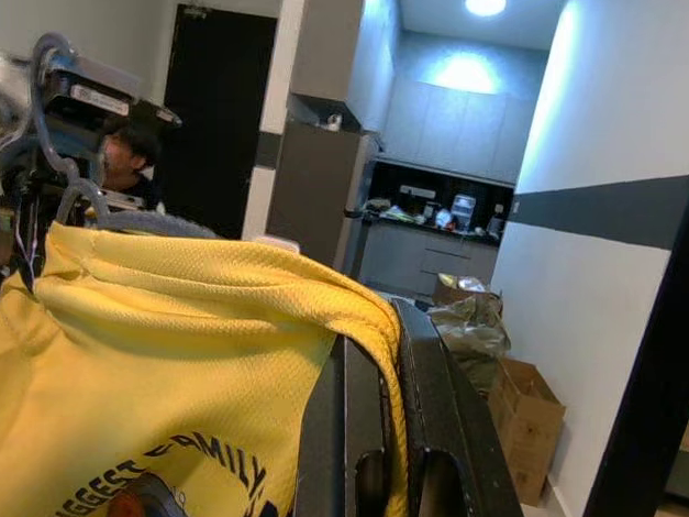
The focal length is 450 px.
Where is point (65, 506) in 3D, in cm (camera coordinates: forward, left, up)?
(16.1, 10.1, -8.9)

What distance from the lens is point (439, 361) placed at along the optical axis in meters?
0.08

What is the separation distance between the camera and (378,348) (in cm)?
8.1

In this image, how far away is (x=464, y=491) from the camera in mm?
63

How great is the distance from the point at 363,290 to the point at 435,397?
0.03 metres

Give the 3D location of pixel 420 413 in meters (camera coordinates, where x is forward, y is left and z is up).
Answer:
(0.071, -0.012, -0.025)

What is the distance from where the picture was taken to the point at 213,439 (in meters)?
0.13

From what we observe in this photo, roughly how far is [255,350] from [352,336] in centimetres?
4.6

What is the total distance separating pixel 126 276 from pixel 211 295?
0.05 meters

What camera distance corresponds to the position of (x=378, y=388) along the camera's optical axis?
0.246ft

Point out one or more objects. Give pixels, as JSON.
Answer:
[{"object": "person", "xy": [124, 160]}]

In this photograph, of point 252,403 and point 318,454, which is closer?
point 318,454

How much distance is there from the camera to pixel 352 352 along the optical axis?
3.15 inches

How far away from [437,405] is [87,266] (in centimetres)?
15.5

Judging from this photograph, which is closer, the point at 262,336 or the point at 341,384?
the point at 341,384

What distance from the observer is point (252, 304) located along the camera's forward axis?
0.12 m

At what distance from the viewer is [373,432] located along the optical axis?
0.225 feet
